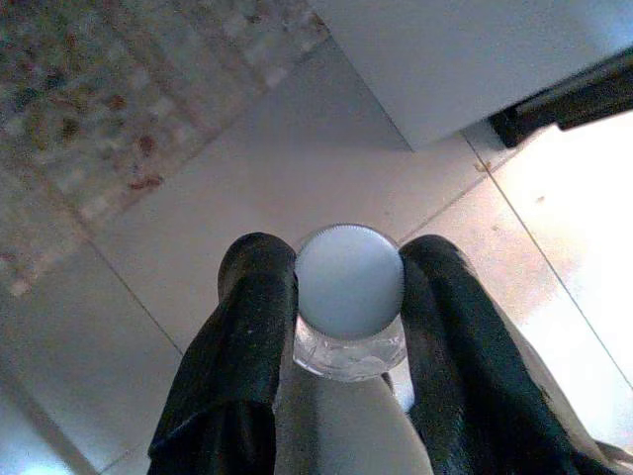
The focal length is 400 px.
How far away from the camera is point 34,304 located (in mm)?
608

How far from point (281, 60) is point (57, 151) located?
14.41 inches

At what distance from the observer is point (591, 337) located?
2.319 ft

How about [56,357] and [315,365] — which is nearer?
[315,365]

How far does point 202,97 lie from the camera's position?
61.6 cm

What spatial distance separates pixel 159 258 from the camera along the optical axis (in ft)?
2.060

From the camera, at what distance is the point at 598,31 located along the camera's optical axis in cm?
27.0

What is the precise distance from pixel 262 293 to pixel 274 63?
0.615 metres

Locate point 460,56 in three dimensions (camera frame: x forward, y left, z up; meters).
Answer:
(0.401, -0.143, 0.180)

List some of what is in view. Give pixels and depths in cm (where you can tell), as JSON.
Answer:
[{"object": "clear bottle", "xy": [348, 342]}, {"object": "pale round cap", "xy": [348, 281], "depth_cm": 9.5}]

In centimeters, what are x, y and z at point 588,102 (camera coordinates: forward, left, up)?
(48.2, -32.8, 16.2)

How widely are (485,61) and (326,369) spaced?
36.6 cm

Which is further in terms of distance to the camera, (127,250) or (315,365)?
(127,250)

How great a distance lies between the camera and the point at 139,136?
0.610m

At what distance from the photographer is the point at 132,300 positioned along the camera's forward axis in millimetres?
628

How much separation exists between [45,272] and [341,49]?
22.63 inches

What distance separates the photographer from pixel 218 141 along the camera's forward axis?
623mm

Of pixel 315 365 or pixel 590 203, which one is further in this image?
pixel 590 203
